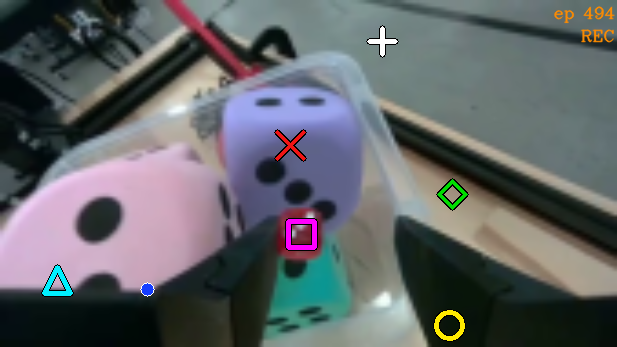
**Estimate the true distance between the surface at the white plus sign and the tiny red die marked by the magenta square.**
I'd say 70.6 inches.

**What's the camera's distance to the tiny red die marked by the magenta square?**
About 4.3 inches.

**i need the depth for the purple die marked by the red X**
Somewhere near 6.6 inches.

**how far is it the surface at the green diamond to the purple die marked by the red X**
About 7.6 inches, straight-line.

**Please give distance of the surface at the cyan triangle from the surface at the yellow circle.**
Just about 4.8 inches.

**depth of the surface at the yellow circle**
Somewhere near 2.9 inches.

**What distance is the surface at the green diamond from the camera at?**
11.5 inches or so.

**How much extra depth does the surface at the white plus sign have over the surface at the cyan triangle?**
About 62.6 inches.

